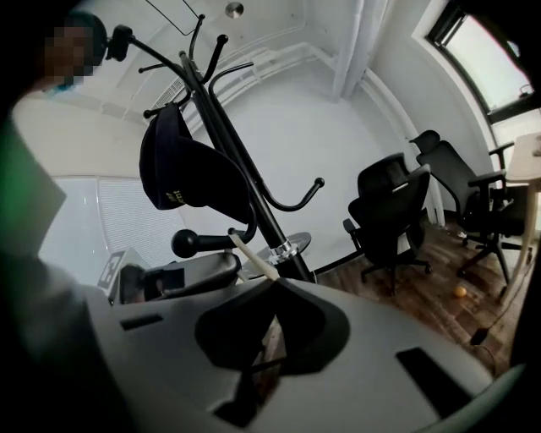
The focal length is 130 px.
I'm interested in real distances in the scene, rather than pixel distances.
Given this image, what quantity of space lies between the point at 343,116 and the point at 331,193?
3.428 ft

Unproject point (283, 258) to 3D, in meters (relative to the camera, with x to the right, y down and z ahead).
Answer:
(0.015, 0.066, 0.187)

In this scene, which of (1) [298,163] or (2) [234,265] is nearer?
(2) [234,265]

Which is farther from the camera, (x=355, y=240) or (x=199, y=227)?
(x=199, y=227)

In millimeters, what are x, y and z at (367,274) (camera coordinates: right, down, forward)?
(1017, 651, 1130)

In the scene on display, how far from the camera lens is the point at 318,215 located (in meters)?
1.485

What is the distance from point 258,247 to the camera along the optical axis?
1.743 m

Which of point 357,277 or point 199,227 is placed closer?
point 357,277

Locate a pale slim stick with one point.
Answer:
(252, 256)

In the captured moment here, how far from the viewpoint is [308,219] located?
1.516 metres

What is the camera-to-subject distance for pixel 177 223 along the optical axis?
1.622 meters

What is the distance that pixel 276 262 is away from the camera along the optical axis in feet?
0.624

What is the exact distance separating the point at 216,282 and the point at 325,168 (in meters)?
1.586

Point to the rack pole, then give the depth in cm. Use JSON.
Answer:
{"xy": [254, 194], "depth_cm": 18.8}

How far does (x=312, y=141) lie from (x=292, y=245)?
5.242 ft

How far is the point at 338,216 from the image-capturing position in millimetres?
1432

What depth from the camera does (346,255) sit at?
1.471m

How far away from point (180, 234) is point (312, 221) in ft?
5.019

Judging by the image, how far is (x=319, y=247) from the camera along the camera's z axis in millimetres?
1524
